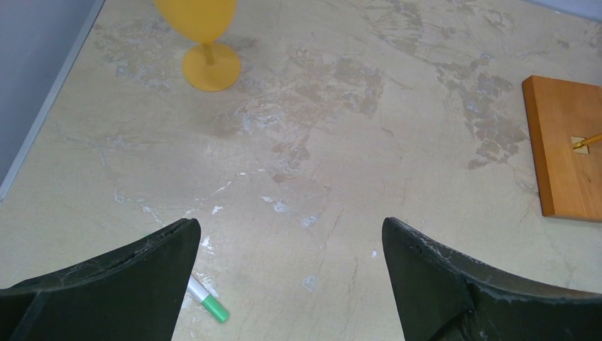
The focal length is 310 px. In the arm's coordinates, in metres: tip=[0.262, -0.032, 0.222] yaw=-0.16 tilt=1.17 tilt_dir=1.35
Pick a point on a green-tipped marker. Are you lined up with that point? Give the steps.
Green-tipped marker: at (197, 290)
Where the gripper would land if lowered straight down: (269, 256)
Gap right in the image: about -0.074 m
Gap up in the image: about -0.037 m
Image right, in the arm's axes = (cos(yaw), sin(yaw)) = (cos(-0.16), sin(-0.16)) = (0.987, -0.159)
Image up, in the arm's axes = (-sin(yaw), cos(yaw)) = (0.159, 0.987)
Move = gap right * image right + gap up * image up = -0.074 * (0.987, -0.159) + (-0.037) * (0.159, 0.987) = (-0.079, -0.025) m
New position = tip + move = (0.262, -0.032) + (-0.079, -0.025) = (0.183, -0.057) m
Length of the move = sqrt((-0.079)^2 + (-0.025)^2) = 0.083 m
Lined up (within 0.02 m)? 0.083 >= 0.02, so no
